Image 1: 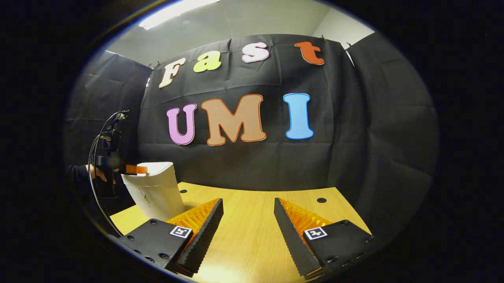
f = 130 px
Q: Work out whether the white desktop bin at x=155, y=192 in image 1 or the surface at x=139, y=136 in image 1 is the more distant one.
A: The surface at x=139, y=136 in image 1
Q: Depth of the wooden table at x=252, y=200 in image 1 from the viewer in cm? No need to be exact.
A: 66 cm
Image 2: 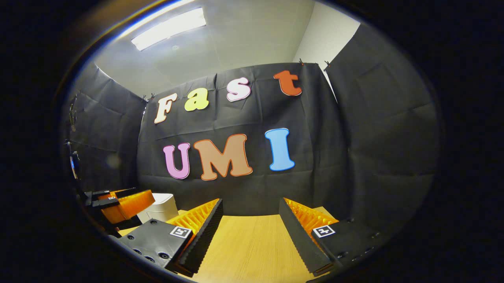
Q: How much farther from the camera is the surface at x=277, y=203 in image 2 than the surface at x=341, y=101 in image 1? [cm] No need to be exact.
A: 20 cm
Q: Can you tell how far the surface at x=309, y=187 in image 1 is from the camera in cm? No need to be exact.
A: 69 cm
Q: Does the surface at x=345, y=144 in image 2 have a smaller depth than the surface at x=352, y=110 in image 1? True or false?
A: False
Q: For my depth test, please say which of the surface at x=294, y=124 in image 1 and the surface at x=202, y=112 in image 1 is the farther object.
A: The surface at x=202, y=112 in image 1
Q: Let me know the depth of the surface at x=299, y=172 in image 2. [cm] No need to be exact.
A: 73 cm
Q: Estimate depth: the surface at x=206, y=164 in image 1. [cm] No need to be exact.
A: 82 cm
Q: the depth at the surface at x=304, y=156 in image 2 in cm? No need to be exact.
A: 73 cm
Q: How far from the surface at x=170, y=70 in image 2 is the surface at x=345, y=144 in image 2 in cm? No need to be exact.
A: 254 cm
